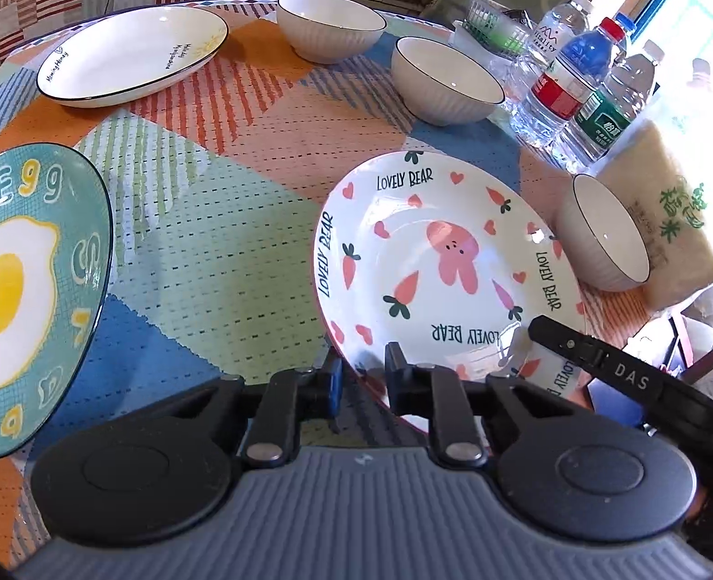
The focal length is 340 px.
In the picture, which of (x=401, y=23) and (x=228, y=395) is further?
(x=401, y=23)

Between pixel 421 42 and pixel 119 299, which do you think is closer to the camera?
pixel 119 299

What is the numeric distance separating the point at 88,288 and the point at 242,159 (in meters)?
0.143

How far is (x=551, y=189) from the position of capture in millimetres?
338

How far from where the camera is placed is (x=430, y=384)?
10.6 centimetres

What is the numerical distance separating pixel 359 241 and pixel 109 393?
173 mm

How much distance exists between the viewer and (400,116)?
1.009ft

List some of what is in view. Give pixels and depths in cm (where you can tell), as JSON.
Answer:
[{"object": "bench", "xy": [212, 248], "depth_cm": 19.2}, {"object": "white plate", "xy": [129, 51], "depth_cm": 23.9}, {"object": "teal egg plate", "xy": [38, 283]}, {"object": "rabbit plate", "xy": [448, 266], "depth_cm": 23.0}]

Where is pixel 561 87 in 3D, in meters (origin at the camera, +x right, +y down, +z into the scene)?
(0.241, -0.235, 0.293)

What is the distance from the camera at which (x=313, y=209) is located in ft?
0.742

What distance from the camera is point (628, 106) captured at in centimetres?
26.8

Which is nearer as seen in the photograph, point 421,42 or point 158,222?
point 158,222

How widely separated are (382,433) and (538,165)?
357mm

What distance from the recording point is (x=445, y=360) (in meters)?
0.198

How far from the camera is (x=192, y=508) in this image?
0.043 metres

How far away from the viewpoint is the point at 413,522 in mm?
45

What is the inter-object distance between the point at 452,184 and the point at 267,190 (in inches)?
5.51

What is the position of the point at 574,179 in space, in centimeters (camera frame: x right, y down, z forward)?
(19.9, -9.8, 25.3)
